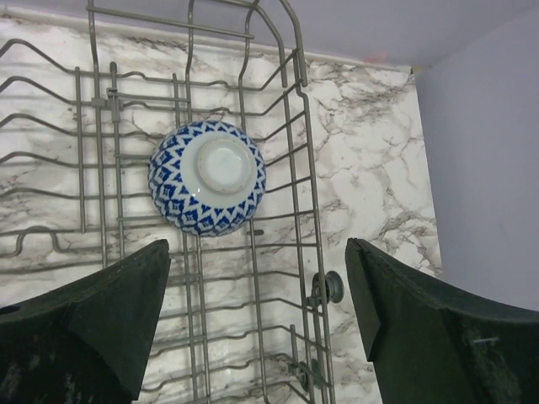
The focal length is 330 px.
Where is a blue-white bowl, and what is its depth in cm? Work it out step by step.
Pixel: (206, 172)
Edge pixels: (148, 178), (265, 178)
Size in pixels = 265 - 148 = 117 px
True size ~ 10.6 cm
Distance = focal length * true size / size in pixels = 330 * 10.6 / 117 = 29.9 cm
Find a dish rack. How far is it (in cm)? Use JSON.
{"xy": [298, 369], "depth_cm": 32.7}
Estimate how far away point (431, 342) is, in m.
0.075
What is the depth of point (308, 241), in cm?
39.3
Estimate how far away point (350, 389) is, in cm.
39.7
